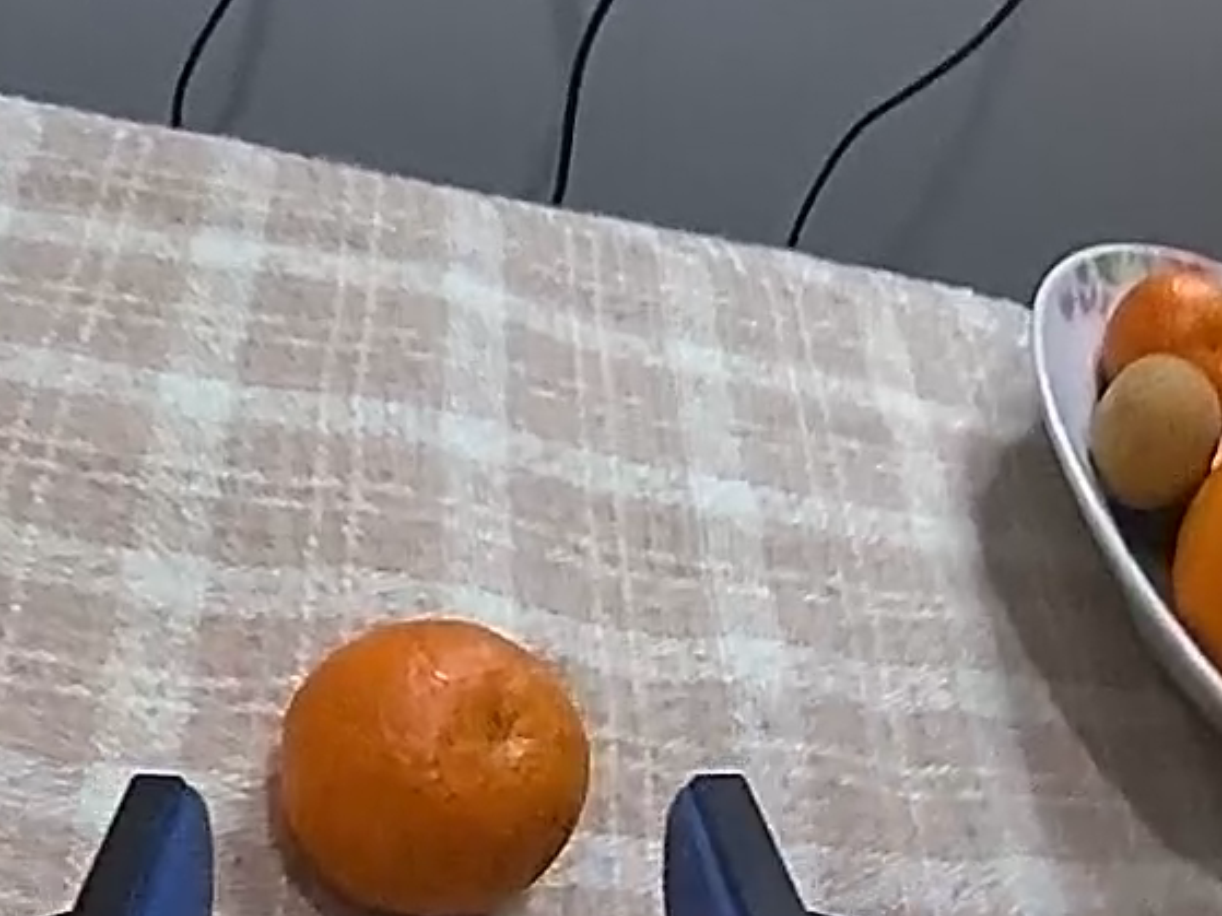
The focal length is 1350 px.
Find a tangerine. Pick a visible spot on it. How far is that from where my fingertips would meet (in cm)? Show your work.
Where the fingertips would meet: at (435, 816), depth ≈ 13.1 cm
Tangerine: at (436, 753), depth ≈ 15.6 cm
Forward = object depth − fingertip depth = 15.6 − 13.1 = 2.5 cm
Right of the fingertips ≈ 0.0 cm
Down from the fingertips ≈ -0.1 cm
Straight-line distance = √(forward² + right² + down²) = √(2.5² + 0.0² + (-0.1)²) = 2.5 cm
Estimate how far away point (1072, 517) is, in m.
0.270
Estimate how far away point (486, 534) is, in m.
0.220
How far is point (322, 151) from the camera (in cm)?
49.0
